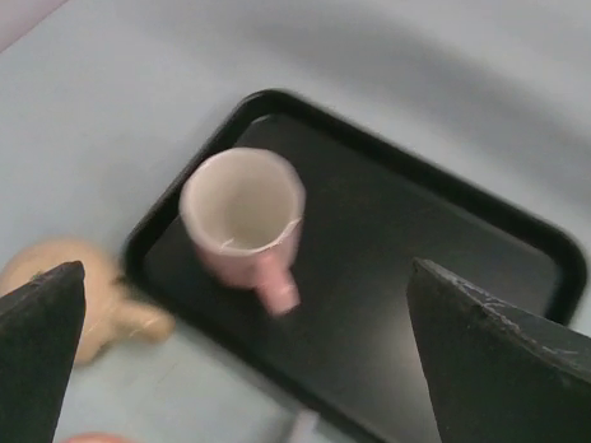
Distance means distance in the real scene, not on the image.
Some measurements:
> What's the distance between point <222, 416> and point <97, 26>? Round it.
About 0.45m apart.
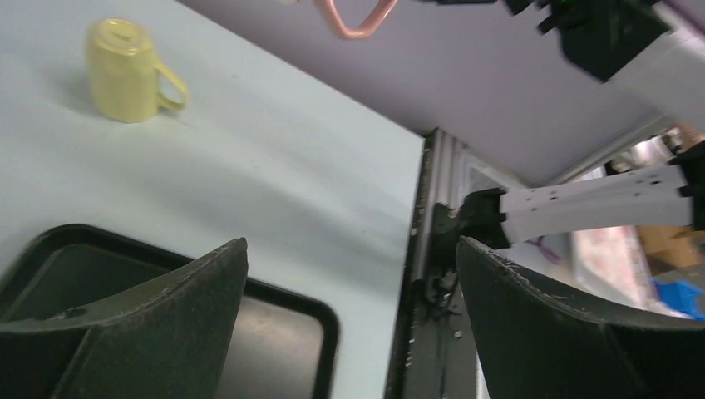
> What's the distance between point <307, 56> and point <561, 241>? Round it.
About 0.68m apart.
